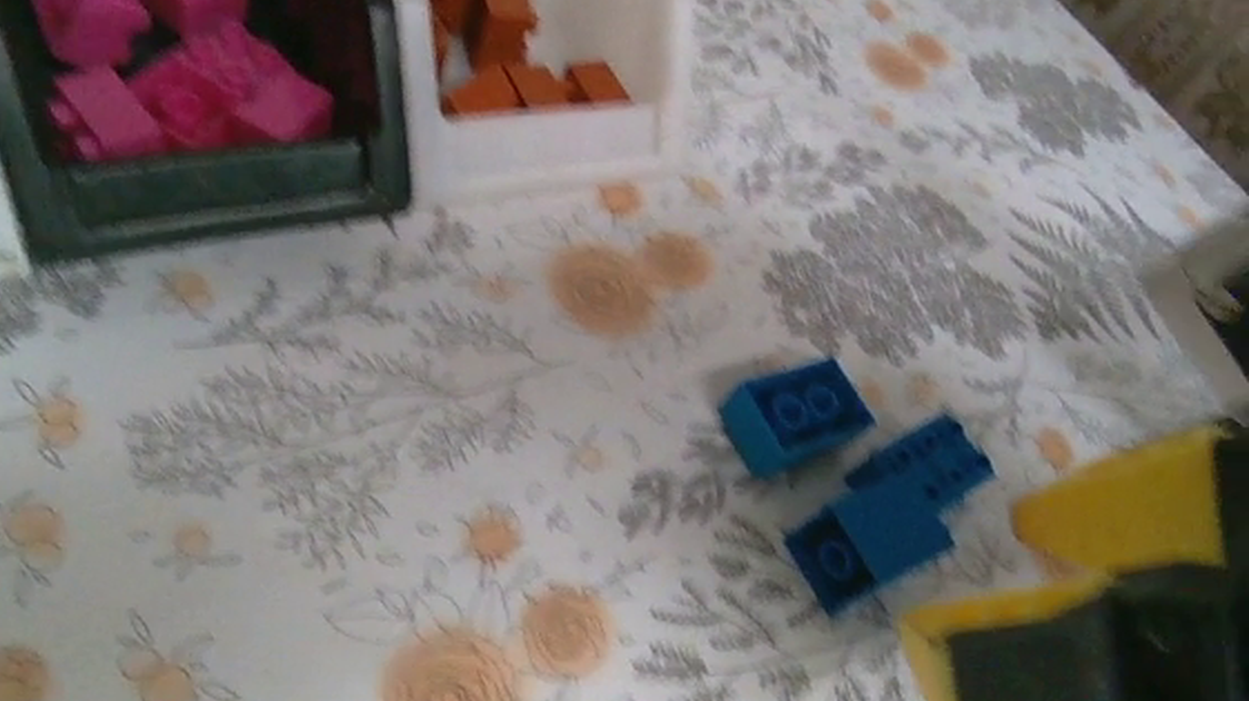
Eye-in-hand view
Q: left or right: which way does the black plastic bin at pixel column 79, row 210 go to reach the blue brick at pixel column 791, row 417?
A: right
Q: Picture-wise, does getting the black plastic bin at pixel column 79, row 210 to the blue brick at pixel column 791, row 417 require moving it down or up?
A: down
Q: Is the blue brick at pixel column 791, row 417 too big across to fit between gripper fingers set to 1.3 centimetres?
A: yes
